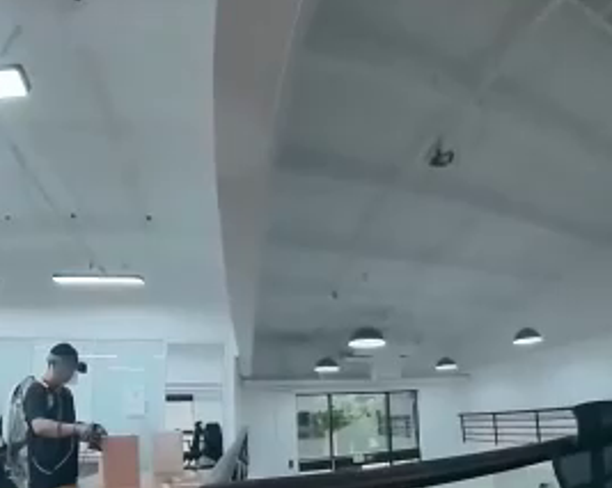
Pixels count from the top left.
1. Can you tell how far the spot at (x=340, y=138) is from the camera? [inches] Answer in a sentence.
The spot at (x=340, y=138) lies at roughly 127.5 inches from the camera.
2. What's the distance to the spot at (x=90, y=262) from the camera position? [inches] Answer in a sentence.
Seen from the camera, the spot at (x=90, y=262) lies at a depth of 203.7 inches.
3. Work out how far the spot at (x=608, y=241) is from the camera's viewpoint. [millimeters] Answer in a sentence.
The spot at (x=608, y=241) has a depth from the camera of 4197 millimeters.
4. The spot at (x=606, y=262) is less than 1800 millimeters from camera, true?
no
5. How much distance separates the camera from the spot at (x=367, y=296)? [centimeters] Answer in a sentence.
The z-distance from the camera to the spot at (x=367, y=296) is 599.4 centimeters.
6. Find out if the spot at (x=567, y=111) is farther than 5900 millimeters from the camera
no
